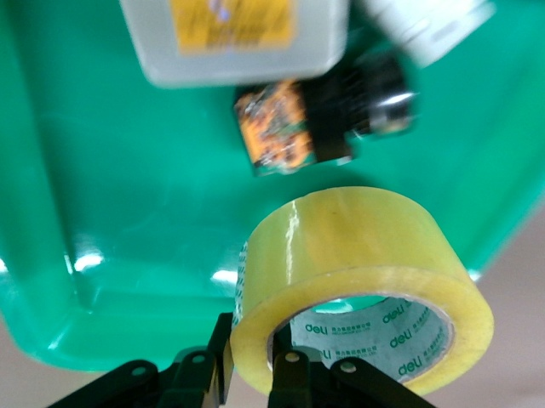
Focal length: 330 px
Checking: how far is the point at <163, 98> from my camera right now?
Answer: 139 mm.
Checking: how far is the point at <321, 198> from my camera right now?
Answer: 139 mm.
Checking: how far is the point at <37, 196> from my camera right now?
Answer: 156 mm.
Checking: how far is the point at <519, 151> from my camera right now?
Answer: 162 mm.
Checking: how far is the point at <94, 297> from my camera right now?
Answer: 215 mm.
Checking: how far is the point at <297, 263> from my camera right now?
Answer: 120 mm.
